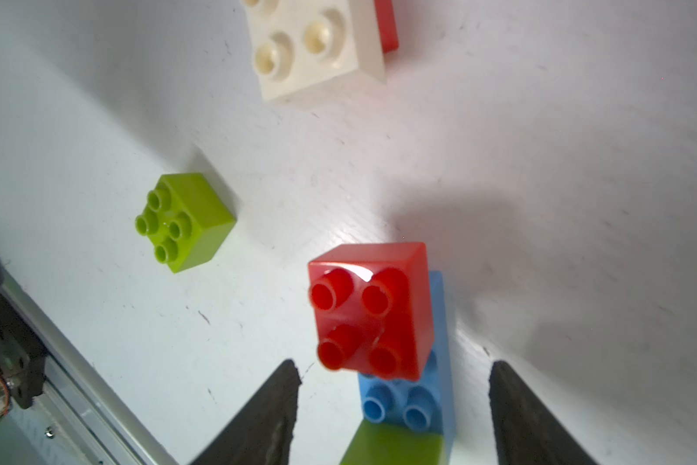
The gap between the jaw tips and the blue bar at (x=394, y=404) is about 0.016 m.
